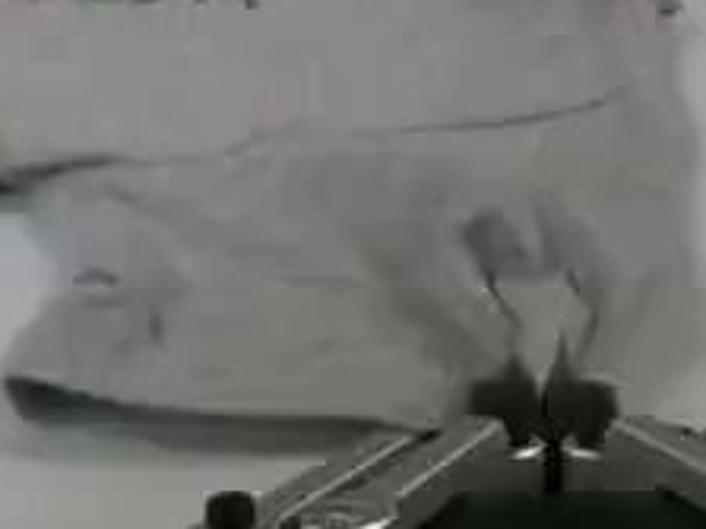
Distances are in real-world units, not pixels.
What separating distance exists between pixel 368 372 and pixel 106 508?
0.060 metres

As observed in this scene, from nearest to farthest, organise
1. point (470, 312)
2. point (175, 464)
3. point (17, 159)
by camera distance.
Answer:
point (175, 464) → point (470, 312) → point (17, 159)

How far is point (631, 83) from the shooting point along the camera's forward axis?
0.338 meters

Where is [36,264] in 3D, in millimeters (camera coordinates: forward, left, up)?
(285, 80, 1)

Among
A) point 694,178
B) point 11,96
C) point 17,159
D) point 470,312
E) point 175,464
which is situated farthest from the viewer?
point 11,96

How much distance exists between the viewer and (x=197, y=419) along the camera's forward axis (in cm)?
23.6

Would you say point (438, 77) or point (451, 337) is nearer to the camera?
point (451, 337)

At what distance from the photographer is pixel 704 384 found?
0.224 m

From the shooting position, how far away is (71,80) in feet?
1.208

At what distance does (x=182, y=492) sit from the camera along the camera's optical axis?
0.717 feet

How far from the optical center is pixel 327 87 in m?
0.351

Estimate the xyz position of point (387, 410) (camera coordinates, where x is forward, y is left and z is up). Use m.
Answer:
(0.227, -0.008, -0.031)

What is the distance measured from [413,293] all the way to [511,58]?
132 mm

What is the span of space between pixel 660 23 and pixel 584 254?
0.498 feet

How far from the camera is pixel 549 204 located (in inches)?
11.09

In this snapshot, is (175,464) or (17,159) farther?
(17,159)

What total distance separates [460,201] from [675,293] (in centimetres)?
6.5

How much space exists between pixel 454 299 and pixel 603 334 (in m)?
0.037

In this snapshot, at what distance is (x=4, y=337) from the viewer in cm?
26.3

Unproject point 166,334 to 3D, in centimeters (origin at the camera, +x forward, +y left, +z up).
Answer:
(25.5, 4.2, -1.6)

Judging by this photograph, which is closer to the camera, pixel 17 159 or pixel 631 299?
pixel 631 299

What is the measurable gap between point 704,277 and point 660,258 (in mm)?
13

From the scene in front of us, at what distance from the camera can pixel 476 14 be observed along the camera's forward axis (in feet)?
1.278
